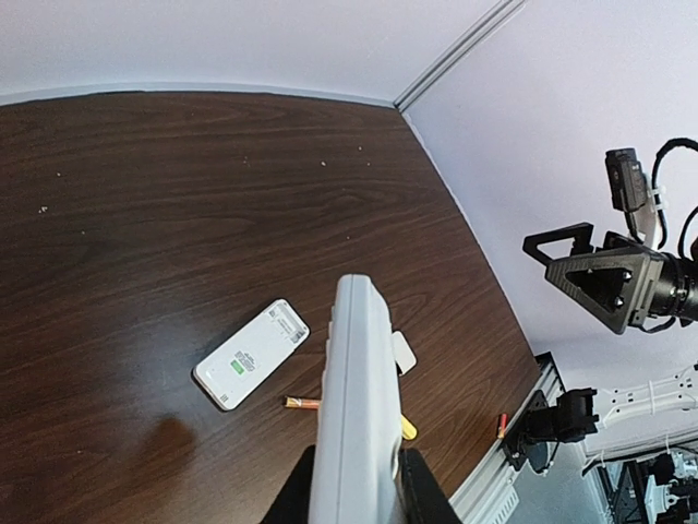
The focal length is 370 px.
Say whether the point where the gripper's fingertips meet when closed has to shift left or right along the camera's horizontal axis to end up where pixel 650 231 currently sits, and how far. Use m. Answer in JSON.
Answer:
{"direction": "right", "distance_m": 0.251}

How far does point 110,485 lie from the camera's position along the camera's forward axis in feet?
0.768

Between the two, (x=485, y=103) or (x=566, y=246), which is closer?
(x=566, y=246)

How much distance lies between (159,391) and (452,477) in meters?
0.403

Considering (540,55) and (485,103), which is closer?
(540,55)

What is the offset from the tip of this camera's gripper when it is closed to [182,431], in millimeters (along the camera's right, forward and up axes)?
(-168, 204, -97)

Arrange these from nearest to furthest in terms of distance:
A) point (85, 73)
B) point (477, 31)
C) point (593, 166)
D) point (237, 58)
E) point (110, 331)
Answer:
1. point (110, 331)
2. point (85, 73)
3. point (237, 58)
4. point (593, 166)
5. point (477, 31)

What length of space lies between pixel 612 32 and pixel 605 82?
11.1cm

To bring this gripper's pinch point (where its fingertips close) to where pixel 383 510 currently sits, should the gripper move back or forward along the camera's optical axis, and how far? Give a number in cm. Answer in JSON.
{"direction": "back", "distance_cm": 3.0}

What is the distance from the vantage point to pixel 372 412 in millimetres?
85

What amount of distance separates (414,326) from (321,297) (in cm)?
16.3

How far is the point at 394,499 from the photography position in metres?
0.069

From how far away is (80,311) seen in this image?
0.920ft

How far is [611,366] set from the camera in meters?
0.669

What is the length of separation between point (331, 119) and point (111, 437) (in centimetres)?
60.3

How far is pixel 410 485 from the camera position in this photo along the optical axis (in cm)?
7.1

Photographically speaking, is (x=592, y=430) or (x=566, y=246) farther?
(x=566, y=246)

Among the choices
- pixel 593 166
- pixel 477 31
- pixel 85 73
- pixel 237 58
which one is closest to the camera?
pixel 85 73

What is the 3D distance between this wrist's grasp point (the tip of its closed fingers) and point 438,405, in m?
0.450

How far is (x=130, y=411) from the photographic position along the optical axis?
0.276 meters

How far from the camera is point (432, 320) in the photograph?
1.880ft

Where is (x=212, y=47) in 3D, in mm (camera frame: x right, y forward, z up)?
(-218, 444, 334)

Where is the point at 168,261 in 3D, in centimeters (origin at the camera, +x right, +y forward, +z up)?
(-20.5, 35.9, 1.2)

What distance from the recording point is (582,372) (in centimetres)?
72.1

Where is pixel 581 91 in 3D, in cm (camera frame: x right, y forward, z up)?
(44.2, 57.6, 36.1)

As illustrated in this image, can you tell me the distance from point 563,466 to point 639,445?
20.7cm

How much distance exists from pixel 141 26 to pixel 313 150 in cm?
33.2
